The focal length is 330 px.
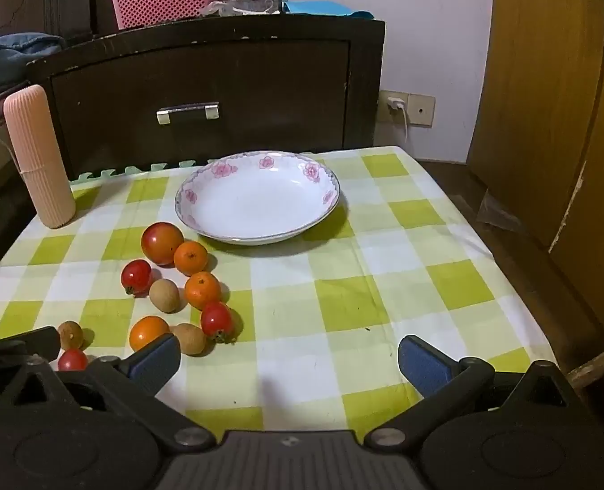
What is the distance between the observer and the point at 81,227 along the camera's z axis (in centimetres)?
36.4

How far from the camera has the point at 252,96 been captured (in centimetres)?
44.0

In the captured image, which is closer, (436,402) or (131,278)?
(436,402)

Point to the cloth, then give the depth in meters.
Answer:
(376, 271), 0.315 meters

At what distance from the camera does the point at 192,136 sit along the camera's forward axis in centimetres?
46.6

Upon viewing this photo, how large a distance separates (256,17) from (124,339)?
16.17 inches

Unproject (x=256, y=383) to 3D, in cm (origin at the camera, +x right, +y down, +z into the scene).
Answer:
(-3.3, 10.1, 22.8)

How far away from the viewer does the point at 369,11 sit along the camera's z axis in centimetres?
69.2

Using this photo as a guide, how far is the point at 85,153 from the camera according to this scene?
1.481 feet

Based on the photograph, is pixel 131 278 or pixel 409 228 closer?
pixel 131 278

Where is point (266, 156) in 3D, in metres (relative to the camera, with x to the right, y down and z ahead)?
(-0.047, -0.118, 0.433)

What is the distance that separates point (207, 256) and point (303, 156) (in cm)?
19.1

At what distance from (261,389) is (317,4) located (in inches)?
27.74

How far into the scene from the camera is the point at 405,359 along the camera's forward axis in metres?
0.124

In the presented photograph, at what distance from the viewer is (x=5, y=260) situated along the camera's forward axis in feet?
1.001

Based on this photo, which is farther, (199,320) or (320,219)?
(320,219)

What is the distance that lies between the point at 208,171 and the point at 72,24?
0.568m

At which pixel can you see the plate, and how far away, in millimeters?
(259, 199), 395 millimeters

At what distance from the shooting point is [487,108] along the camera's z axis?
80.5 centimetres
